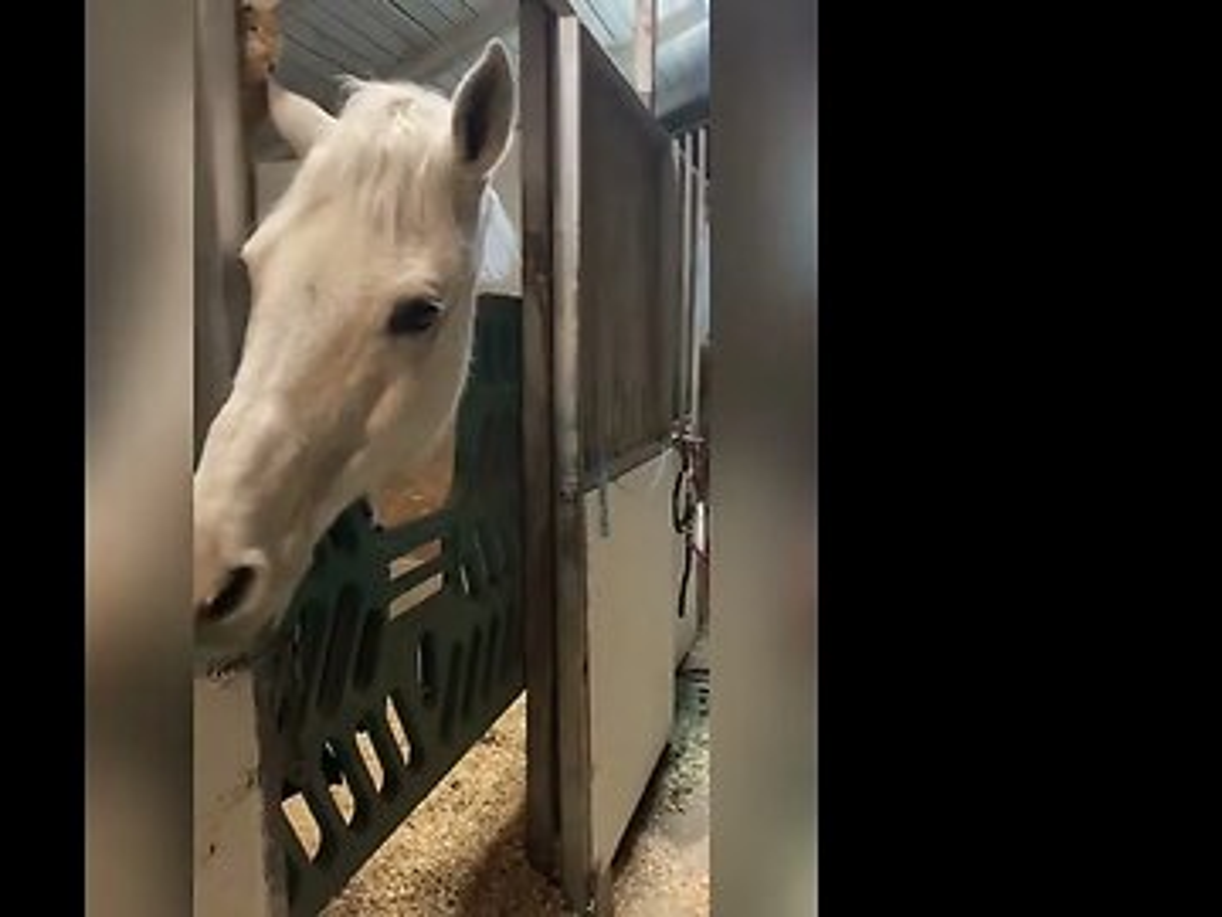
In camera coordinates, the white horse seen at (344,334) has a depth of 1.60m.
